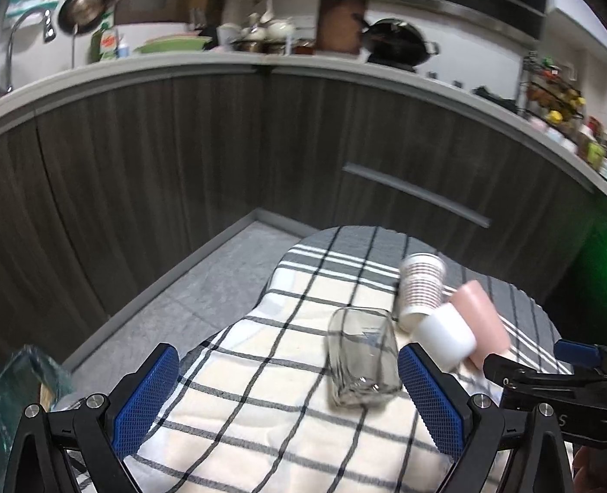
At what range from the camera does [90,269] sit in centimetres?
55.9

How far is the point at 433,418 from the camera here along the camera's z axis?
6.8 centimetres

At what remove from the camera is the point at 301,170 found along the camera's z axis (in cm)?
107.9

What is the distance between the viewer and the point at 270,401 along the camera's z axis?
0.23m

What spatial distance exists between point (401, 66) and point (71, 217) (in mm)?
1246

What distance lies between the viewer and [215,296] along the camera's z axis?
94.5 centimetres

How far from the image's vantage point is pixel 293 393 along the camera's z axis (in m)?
0.24

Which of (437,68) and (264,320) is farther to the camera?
(437,68)

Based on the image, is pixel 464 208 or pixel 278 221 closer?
pixel 464 208

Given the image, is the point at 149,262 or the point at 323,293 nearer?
the point at 323,293

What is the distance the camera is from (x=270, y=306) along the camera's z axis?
0.33 metres

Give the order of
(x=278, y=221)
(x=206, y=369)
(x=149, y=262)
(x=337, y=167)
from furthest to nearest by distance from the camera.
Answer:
(x=278, y=221) → (x=337, y=167) → (x=149, y=262) → (x=206, y=369)

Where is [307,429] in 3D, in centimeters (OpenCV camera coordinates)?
(0.6, 17.2, 20.8)

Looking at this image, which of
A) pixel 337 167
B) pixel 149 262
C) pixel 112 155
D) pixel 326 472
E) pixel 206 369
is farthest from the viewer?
pixel 337 167

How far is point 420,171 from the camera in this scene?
2.799 feet

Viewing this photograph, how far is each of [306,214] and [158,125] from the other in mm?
737

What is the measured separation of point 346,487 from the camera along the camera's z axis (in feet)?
0.53

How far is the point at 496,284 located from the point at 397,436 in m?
0.38

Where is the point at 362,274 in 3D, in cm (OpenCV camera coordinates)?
(9.1, 4.2, 40.0)

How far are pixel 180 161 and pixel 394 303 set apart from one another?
73.9cm

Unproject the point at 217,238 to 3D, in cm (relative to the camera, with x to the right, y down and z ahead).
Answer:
(-36.7, -3.9, 109.4)

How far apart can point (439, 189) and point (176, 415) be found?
964 millimetres

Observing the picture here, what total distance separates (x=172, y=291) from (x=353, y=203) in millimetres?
793
